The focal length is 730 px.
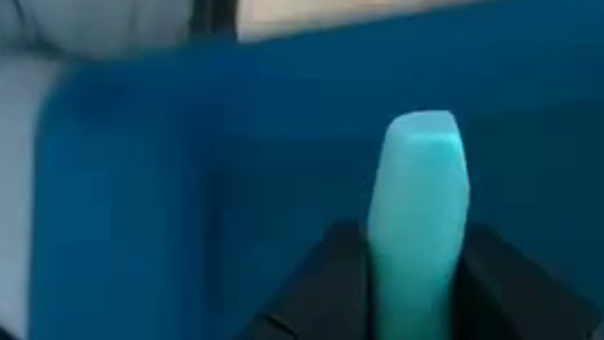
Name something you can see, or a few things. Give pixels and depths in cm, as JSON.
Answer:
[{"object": "teal spoon handle", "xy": [422, 224], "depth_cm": 9.2}]

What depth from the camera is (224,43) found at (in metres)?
0.18

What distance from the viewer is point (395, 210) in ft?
0.31

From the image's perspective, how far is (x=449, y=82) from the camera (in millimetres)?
201

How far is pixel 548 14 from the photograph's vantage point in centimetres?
15.5

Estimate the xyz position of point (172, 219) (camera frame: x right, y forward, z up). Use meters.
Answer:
(-0.042, 0.246, -0.016)

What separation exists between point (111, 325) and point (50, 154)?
0.05 metres

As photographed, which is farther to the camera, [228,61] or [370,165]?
[370,165]

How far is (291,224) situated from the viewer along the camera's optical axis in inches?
9.64

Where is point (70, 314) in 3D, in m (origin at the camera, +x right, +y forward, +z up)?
(-0.062, 0.205, -0.039)

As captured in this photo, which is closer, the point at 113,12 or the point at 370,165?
the point at 370,165

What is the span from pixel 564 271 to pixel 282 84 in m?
0.10

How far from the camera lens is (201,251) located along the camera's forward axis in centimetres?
25.9

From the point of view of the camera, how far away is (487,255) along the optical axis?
9.2 centimetres

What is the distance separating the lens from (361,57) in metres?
0.18

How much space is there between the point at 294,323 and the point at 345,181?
163mm

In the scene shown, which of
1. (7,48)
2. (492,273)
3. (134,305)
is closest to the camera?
(492,273)

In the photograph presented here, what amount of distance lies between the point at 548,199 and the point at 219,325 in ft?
0.39
